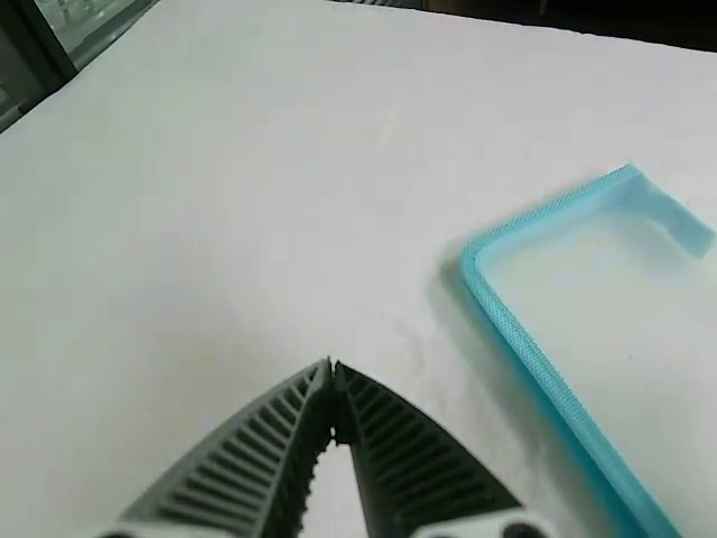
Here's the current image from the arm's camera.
How far apart are point column 546, row 118 and point column 195, row 294 in real space, point to point, in centimetres? Just the number. -> 25.8
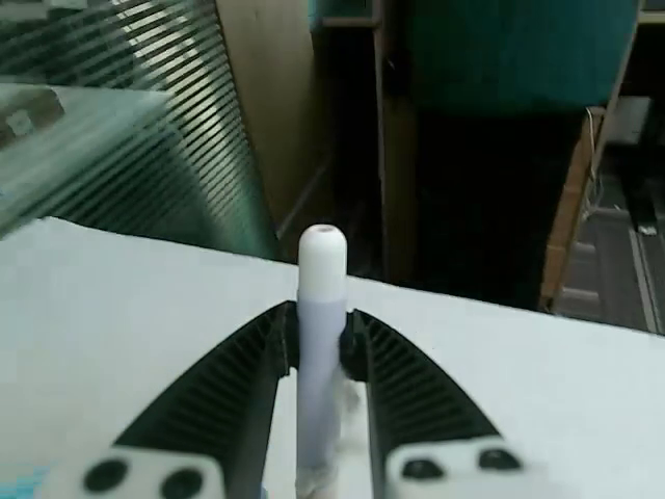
How far apart are the white pen seen at column 321, row 261 and point column 160, row 473 in real space, point to point, in centimetres? Just the number. -> 6.9
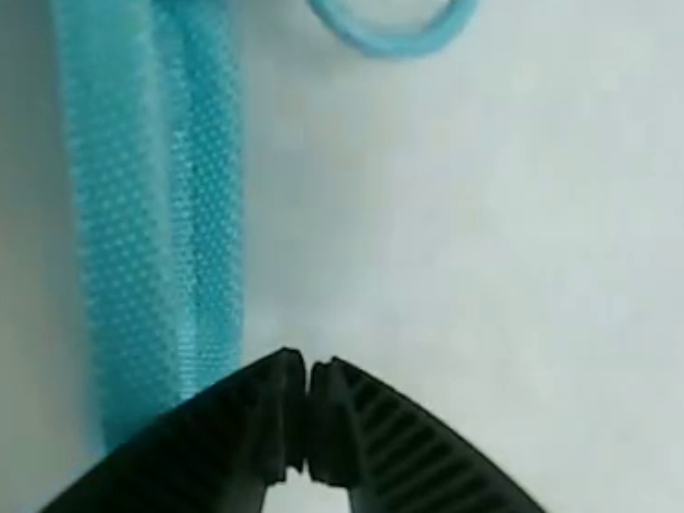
How far apart are point column 48, row 473 and point column 502, row 440 in real space, point to point, in centimetres? Just the number. -> 9.2
